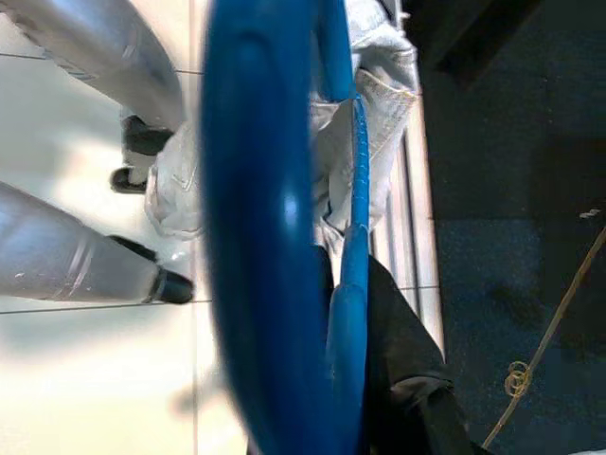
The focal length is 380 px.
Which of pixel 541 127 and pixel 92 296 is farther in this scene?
pixel 541 127

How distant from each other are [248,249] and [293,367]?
0.073 ft

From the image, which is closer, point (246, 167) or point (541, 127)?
point (246, 167)

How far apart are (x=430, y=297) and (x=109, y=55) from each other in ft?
2.856

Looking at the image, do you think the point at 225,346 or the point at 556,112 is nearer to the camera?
the point at 225,346

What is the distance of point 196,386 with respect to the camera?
0.846 m

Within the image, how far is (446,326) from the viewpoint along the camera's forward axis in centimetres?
97.1

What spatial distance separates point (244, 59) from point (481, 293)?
1.068 meters

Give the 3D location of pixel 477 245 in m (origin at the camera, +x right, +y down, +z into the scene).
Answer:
(0.464, 0.055, 1.017)

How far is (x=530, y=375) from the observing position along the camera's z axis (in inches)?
38.88

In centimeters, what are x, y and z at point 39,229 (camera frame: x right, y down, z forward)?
(-22.8, 0.5, 32.7)

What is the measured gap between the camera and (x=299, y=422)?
0.220 ft

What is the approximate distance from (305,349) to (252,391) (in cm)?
1.2

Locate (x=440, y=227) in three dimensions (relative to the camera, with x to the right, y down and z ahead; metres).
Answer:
(0.362, 0.010, 1.010)

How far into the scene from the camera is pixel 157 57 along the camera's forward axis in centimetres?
43.2

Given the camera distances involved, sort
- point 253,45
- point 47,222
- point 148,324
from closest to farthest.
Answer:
point 253,45 < point 47,222 < point 148,324

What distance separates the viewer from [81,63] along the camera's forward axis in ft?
1.228

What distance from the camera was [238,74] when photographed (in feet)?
0.214

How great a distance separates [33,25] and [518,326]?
1.133 metres

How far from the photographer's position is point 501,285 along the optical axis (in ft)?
3.318

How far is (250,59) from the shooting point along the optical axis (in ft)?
0.215

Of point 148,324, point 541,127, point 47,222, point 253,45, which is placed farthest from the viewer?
point 541,127

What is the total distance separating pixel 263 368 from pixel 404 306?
31 mm
